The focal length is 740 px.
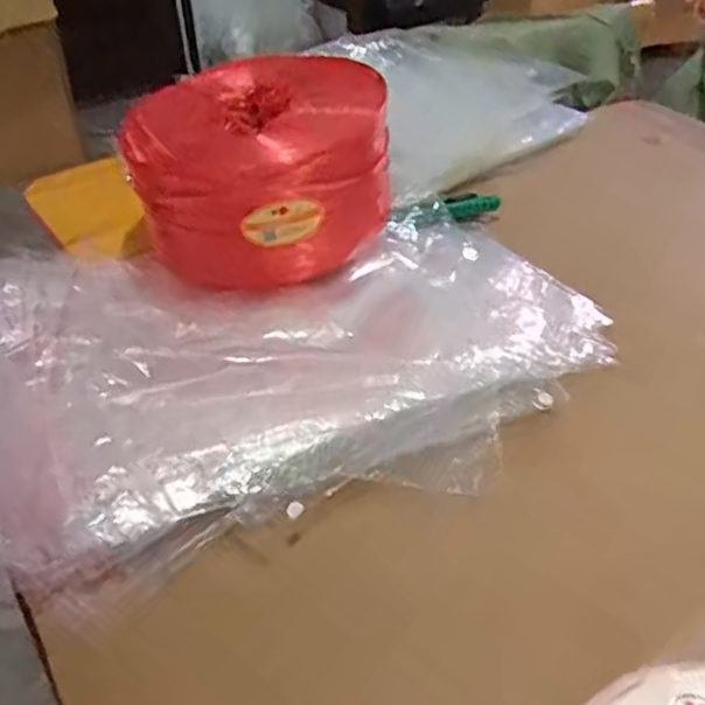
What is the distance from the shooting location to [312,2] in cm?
256.2

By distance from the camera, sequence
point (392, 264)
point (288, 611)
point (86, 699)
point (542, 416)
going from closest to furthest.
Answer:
point (86, 699)
point (288, 611)
point (542, 416)
point (392, 264)

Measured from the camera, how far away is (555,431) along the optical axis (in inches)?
22.93

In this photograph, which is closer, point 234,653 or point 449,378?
point 234,653

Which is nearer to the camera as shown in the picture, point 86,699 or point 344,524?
point 86,699

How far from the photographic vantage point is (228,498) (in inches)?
19.56

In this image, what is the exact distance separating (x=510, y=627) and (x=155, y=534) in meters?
0.269

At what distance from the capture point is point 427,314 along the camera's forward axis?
0.629 m

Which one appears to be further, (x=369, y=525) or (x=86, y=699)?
(x=369, y=525)

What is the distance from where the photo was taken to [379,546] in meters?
0.531

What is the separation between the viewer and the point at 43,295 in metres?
0.645

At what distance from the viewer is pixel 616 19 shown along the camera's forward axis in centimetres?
110.3

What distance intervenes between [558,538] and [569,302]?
229 mm

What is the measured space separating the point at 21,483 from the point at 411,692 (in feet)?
1.011

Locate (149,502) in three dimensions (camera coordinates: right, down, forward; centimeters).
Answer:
(-13.2, 9.7, 48.4)

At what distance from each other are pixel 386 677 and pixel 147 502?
214 mm

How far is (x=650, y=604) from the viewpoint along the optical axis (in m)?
0.549

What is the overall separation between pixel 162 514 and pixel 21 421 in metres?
0.128

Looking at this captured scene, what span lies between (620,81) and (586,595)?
884 mm

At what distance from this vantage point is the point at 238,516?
19.57 inches

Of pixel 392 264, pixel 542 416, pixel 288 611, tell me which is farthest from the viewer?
pixel 392 264

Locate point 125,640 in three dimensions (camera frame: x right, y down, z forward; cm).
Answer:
(-14.3, 18.1, 46.8)

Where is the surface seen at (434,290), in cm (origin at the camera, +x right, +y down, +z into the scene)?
(7.3, -5.5, 65.7)
